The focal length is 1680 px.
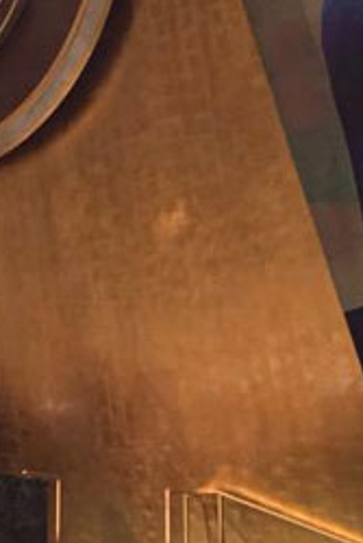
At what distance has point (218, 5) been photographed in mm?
10676

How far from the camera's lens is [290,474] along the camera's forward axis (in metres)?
10.3

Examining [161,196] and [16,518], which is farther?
[161,196]

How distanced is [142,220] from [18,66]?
4.92 ft

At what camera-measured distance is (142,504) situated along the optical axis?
11.0 m

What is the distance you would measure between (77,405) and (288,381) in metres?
1.73

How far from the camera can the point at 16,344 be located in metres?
11.6

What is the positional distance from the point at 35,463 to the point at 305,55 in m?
3.82

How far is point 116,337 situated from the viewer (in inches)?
439

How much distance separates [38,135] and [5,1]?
98 centimetres

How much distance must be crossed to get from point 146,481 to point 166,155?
6.97ft

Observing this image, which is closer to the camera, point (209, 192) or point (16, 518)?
point (16, 518)

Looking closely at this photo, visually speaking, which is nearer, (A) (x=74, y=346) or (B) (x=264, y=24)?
(B) (x=264, y=24)

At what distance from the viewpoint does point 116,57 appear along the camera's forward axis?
36.5 feet

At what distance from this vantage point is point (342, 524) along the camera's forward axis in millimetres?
9998

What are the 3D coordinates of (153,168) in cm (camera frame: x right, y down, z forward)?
(-18, -67, 1098)

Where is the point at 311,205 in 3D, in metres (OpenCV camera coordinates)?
(0.71, -0.36, 9.14)

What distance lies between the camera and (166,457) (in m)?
10.9

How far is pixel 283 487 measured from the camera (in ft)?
33.7

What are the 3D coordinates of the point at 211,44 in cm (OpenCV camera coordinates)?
(19, -144, 1069)

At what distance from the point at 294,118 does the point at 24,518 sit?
2.63 metres
